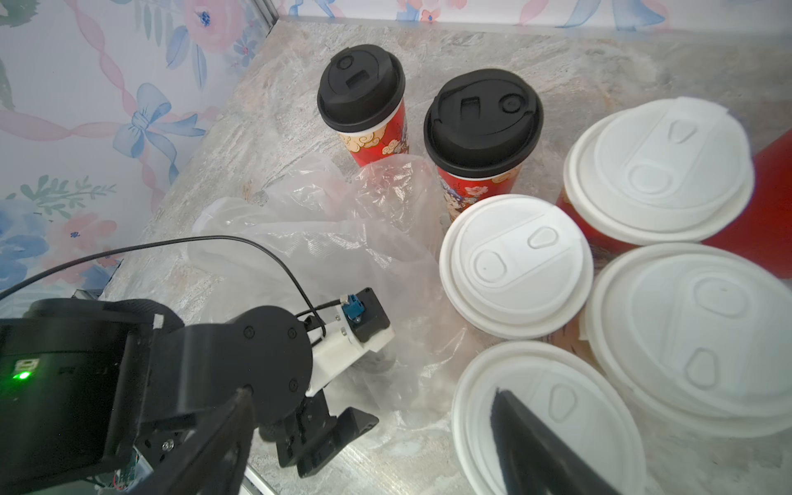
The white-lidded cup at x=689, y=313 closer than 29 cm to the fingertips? Yes
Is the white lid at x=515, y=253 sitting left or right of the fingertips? Right
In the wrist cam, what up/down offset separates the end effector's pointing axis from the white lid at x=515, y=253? Up: 0.9 cm
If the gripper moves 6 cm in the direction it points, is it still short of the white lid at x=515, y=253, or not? Yes
